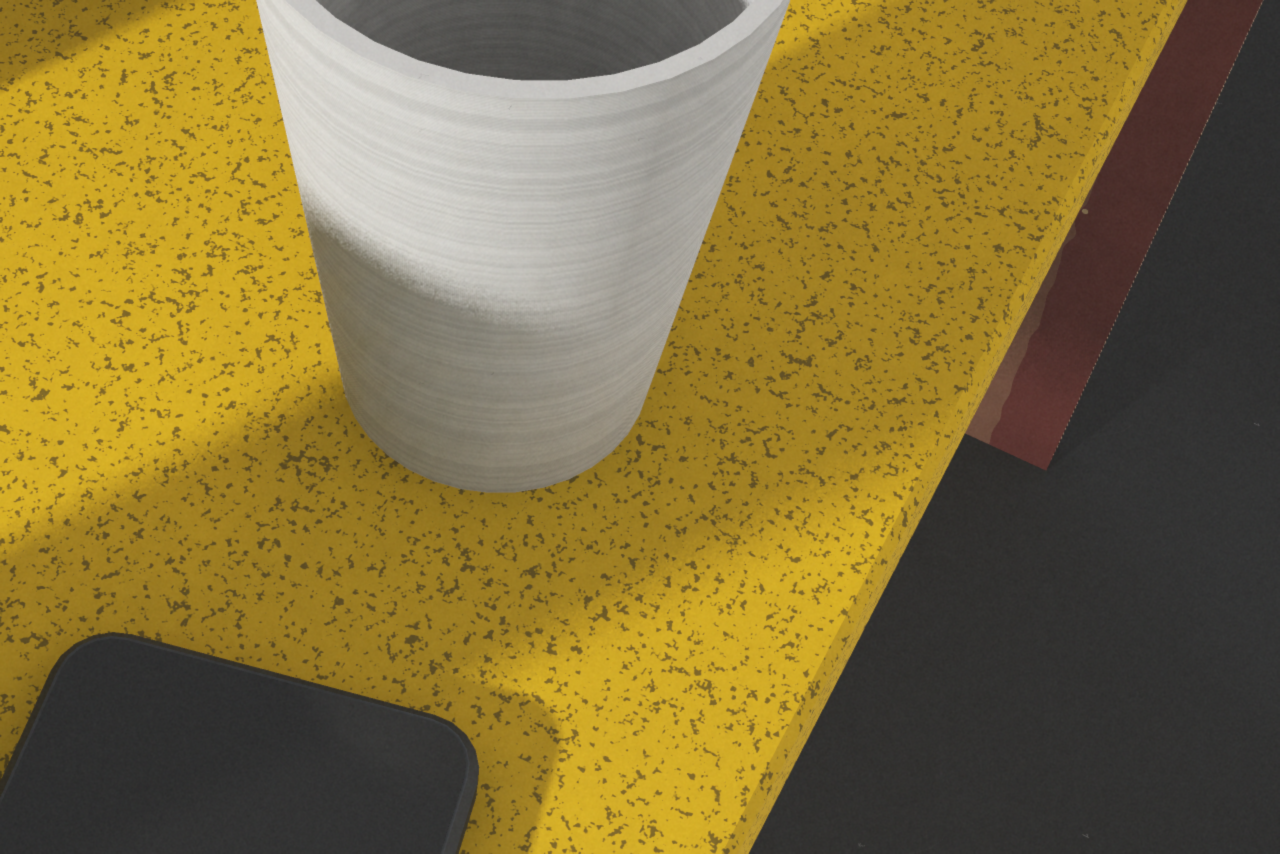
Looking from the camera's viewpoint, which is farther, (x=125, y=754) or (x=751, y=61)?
(x=125, y=754)

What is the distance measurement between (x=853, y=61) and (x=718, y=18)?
10.9 cm

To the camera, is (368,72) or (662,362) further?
(662,362)

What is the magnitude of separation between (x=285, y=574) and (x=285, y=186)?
82mm

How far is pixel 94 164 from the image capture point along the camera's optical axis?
39.8 cm

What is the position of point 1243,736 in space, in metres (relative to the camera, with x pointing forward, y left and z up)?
(1.204, -0.335, -0.172)

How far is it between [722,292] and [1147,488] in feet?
3.094

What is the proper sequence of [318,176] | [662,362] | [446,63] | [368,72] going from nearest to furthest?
[368,72], [318,176], [446,63], [662,362]

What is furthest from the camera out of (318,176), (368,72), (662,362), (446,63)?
(662,362)

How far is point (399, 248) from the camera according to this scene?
0.306 metres

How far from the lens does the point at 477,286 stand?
1.012 ft

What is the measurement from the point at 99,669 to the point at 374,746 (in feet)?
0.145

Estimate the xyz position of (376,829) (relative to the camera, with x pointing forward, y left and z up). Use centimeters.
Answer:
(32.2, 3.9, -6.0)

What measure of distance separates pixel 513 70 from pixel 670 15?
0.035 meters

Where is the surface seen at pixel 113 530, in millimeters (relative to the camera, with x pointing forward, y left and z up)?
(356, 86, -17)

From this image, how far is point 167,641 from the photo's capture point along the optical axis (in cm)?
34.6

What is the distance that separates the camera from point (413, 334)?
1.068 feet

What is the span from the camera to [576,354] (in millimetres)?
329

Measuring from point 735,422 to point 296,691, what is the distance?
0.305ft

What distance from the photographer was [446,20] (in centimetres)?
35.0

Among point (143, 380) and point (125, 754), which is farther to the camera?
point (143, 380)

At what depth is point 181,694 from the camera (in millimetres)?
332

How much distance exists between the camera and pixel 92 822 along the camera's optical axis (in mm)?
319
